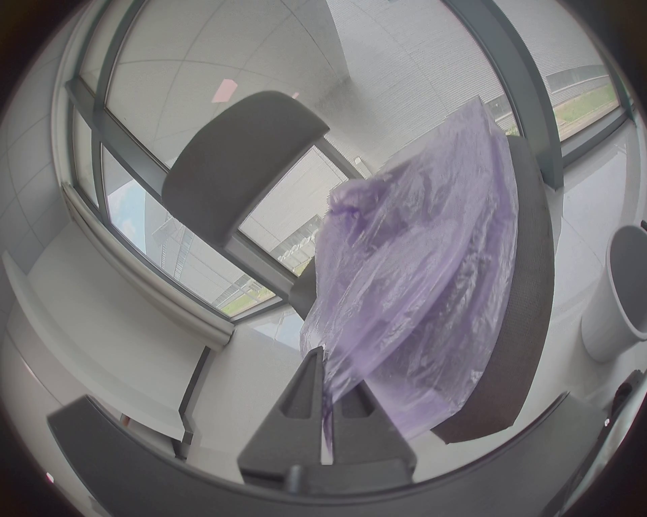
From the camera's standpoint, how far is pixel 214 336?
5.615 feet

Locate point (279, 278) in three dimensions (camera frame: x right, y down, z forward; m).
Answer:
(-0.096, 0.042, 0.364)

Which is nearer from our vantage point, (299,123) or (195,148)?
(195,148)

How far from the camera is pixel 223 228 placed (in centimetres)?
30.0

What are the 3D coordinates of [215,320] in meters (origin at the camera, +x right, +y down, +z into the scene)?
(-1.243, 0.709, 1.732)

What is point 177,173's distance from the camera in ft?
0.822

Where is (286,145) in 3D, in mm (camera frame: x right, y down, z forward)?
(-82, -249, 336)

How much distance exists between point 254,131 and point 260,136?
0.064 ft

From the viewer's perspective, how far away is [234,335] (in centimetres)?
176.4

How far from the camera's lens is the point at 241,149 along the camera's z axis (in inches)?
11.64

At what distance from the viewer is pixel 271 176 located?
0.327 metres

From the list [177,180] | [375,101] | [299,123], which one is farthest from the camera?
[375,101]

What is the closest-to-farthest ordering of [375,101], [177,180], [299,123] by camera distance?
[177,180], [299,123], [375,101]

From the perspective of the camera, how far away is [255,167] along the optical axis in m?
0.312

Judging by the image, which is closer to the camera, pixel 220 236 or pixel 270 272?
pixel 220 236

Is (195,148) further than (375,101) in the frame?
No

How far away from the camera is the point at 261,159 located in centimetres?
31.5

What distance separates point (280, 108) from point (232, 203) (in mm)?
259

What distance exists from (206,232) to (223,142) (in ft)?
0.614

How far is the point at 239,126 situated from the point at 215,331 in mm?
2105

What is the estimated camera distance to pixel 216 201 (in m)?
0.286

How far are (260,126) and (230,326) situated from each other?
2103 mm

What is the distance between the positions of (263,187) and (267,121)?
16.2 centimetres
